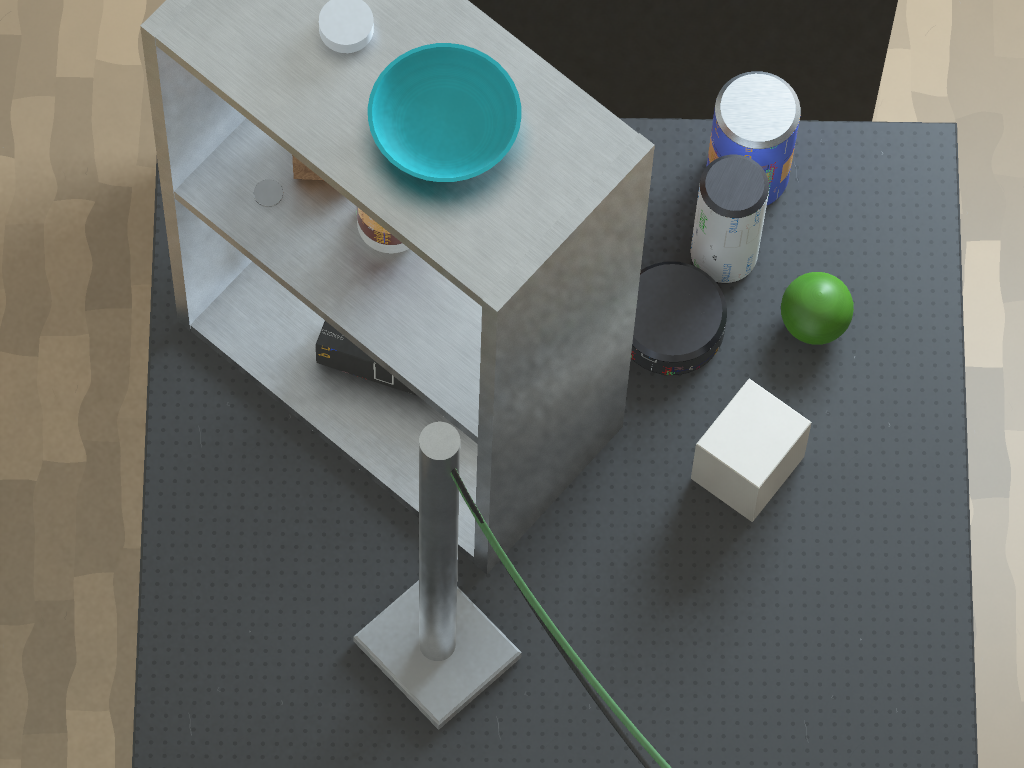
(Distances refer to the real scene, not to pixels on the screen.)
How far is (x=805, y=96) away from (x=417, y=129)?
1.419 m

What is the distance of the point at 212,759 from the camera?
3409mm

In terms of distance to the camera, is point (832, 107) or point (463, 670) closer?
point (463, 670)

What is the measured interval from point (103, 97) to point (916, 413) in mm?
1339

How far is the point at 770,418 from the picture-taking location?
3441mm

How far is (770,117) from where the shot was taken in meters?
3.483

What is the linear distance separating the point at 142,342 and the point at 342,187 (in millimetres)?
1503

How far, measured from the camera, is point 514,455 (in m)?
3.290

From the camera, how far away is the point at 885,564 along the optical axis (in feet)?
11.409

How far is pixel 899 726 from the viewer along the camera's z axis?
11.249ft

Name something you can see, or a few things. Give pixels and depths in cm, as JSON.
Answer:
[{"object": "can", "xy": [677, 318], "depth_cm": 351.3}, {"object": "coin", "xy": [268, 193], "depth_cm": 329.3}]

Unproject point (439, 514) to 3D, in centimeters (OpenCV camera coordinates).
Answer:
(-5.0, 9.0, 313.0)

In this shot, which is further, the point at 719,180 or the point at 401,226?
the point at 719,180

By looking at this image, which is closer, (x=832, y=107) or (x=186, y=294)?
(x=186, y=294)

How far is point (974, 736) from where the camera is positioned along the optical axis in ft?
11.243

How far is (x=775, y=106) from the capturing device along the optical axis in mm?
3487

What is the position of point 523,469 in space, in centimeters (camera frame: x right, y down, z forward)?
(0.8, 6.3, 334.1)

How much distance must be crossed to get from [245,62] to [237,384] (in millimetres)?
517
